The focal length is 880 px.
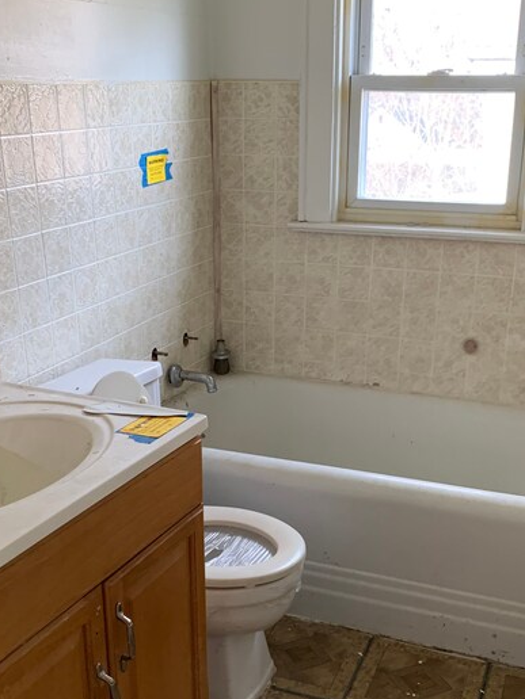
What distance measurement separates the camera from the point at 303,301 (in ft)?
10.4

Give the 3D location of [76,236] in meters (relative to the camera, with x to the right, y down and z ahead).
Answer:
(-0.49, -0.30, 2.34)

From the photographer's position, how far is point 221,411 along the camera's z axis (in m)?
3.19

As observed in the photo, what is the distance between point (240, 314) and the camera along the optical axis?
10.7 ft

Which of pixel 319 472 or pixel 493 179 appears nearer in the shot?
pixel 319 472

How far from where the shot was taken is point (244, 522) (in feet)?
7.21

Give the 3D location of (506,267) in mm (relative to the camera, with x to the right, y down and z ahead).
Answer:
(799, -266, 2891)

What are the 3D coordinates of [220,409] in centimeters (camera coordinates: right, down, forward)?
(-15, 22, 319)

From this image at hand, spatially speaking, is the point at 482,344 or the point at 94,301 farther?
the point at 482,344

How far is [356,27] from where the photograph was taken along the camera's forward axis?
2.95 metres

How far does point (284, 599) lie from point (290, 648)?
15.8 inches

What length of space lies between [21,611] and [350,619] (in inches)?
54.4

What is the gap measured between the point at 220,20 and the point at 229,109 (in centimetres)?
28

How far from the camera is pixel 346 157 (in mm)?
3063

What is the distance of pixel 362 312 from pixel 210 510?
1.13m

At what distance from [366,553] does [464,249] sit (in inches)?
44.0

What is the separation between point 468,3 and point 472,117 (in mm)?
339

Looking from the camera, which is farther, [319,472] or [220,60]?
[220,60]

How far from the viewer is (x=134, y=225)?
8.66ft

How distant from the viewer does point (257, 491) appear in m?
2.43

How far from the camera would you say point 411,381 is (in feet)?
10.2
